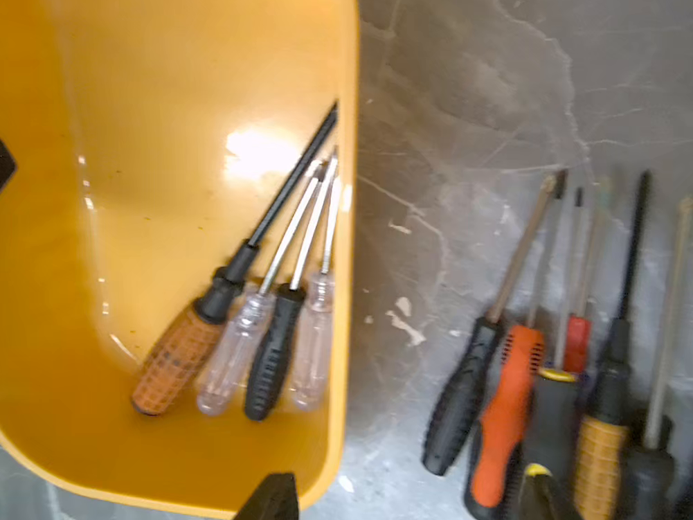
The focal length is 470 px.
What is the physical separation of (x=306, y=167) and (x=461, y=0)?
121mm

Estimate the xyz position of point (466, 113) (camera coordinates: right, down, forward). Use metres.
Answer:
(0.064, -0.072, 0.236)

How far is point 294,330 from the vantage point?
0.24 metres

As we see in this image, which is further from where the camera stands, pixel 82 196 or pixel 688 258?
pixel 82 196

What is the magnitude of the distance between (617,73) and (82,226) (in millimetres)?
279

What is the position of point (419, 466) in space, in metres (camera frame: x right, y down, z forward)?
(0.039, 0.098, 0.243)

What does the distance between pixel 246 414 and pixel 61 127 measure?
0.16 meters

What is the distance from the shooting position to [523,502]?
3.65 inches

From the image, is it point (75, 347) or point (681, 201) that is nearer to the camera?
point (681, 201)

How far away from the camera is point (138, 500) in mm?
229

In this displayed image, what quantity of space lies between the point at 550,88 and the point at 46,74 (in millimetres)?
239

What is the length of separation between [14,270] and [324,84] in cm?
16.3

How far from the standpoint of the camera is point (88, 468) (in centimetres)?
24.1

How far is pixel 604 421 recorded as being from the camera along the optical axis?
0.636 ft

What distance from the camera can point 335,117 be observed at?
0.700 feet

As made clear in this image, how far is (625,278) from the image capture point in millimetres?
203

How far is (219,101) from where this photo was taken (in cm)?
22.8

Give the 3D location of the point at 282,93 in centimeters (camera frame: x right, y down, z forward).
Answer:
(-2.9, -7.3, 22.1)

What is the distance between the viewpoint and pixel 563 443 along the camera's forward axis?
183mm

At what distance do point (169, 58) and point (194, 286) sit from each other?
0.11 metres

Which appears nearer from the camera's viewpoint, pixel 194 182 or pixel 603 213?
pixel 603 213
